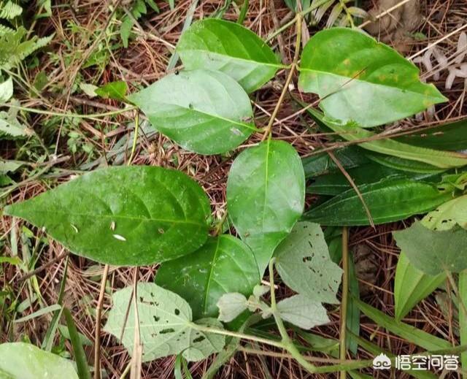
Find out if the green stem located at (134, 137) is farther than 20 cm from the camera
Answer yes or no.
Yes.

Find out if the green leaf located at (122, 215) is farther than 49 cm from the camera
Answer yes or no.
No.

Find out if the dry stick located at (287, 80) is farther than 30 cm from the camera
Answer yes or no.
Yes.

